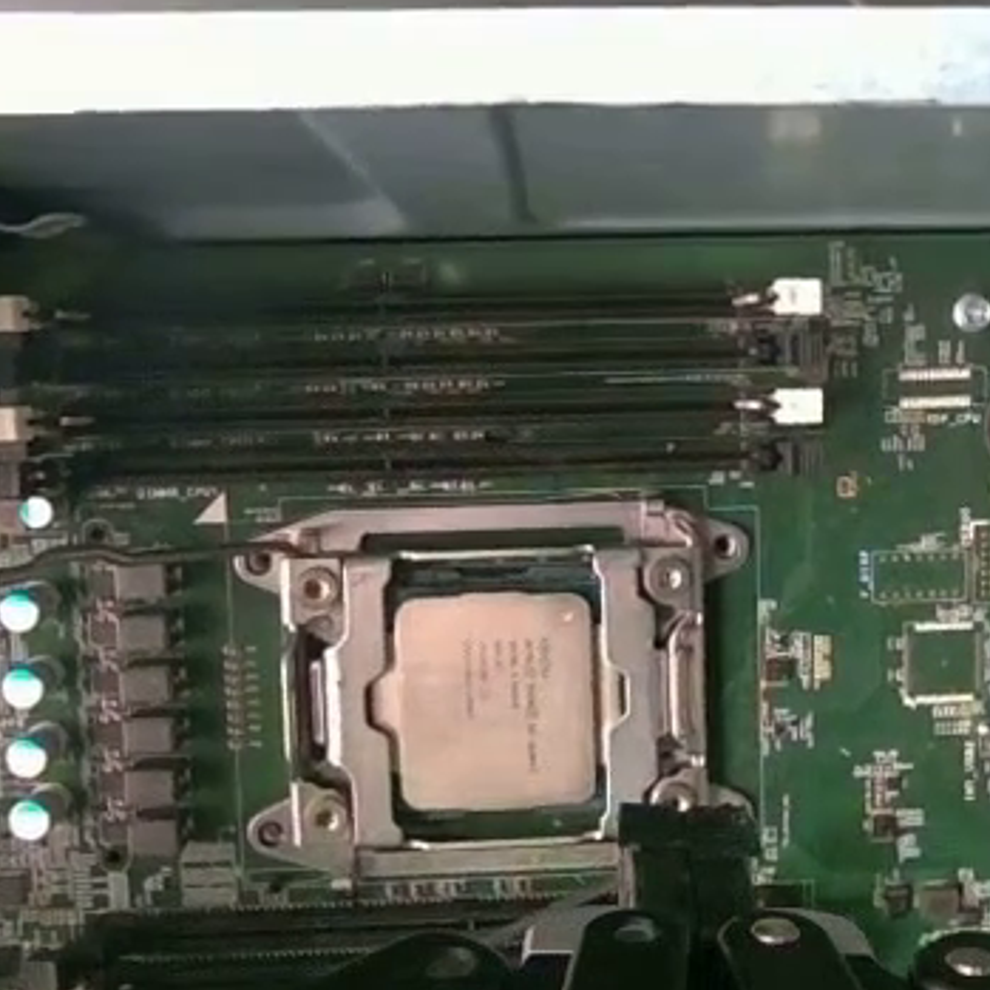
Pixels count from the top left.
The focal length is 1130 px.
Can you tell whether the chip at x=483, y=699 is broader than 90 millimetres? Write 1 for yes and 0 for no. 0
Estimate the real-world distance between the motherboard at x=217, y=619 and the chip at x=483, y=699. 57 millimetres
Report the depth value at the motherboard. 229 millimetres
